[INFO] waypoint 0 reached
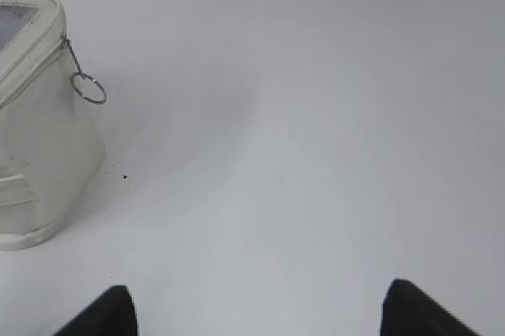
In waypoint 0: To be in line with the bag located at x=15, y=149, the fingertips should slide 6.1 inches left.
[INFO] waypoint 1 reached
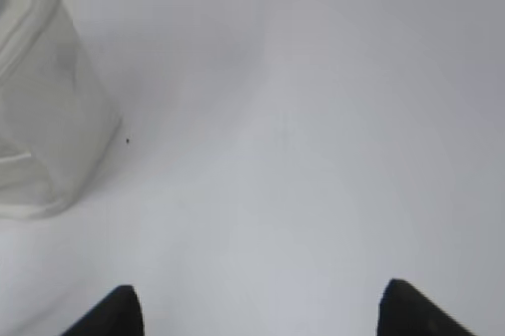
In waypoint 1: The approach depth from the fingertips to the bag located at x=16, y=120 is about 9.0 inches.
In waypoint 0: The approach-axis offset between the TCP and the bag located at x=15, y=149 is 8.5 inches.
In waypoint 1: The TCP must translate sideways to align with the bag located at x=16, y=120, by 6.2 inches left.
